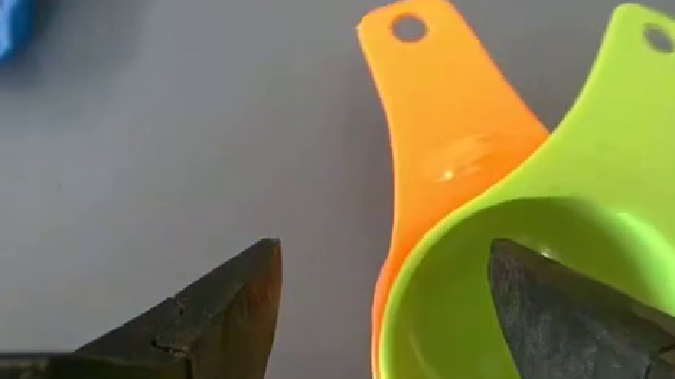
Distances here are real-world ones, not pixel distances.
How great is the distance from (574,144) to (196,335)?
0.288 feet

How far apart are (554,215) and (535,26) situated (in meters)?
0.087

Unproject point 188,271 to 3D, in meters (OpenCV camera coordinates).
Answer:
(-0.051, 0.028, 0.160)

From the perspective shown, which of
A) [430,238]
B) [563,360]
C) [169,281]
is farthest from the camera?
[169,281]

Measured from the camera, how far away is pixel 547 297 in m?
0.081

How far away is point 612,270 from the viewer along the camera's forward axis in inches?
4.54

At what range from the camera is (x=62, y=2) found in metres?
0.166

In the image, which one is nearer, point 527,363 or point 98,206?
point 527,363

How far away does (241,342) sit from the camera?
0.078 m

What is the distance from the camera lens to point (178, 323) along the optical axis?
66 millimetres

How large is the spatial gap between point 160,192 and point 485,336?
0.379 feet

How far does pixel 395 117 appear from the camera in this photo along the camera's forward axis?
0.112m

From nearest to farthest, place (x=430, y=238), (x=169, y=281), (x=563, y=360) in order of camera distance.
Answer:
(x=563, y=360) < (x=430, y=238) < (x=169, y=281)

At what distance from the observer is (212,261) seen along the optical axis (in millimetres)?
161

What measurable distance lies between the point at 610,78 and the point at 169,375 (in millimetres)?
112

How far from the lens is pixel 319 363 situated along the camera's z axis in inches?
6.24

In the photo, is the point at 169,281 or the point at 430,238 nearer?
the point at 430,238

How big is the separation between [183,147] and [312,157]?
0.045 metres

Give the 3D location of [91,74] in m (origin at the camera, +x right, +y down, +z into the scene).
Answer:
(-0.087, -0.041, 0.164)

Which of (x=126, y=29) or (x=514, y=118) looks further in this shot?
(x=126, y=29)

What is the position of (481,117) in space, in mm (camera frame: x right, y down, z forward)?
(34, -17, 110)

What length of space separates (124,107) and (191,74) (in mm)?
26

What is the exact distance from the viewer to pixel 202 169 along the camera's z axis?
163mm
